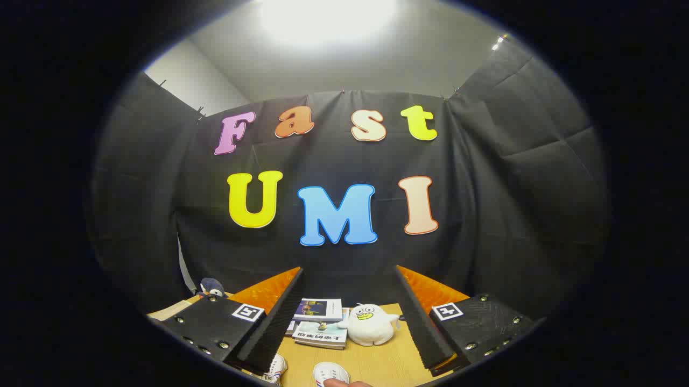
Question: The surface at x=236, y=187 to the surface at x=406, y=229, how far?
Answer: 37.2 inches

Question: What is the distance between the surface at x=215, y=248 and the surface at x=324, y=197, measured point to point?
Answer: 29.6 inches

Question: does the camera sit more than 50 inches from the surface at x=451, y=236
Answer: no

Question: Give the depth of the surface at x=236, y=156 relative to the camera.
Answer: 35.0 inches

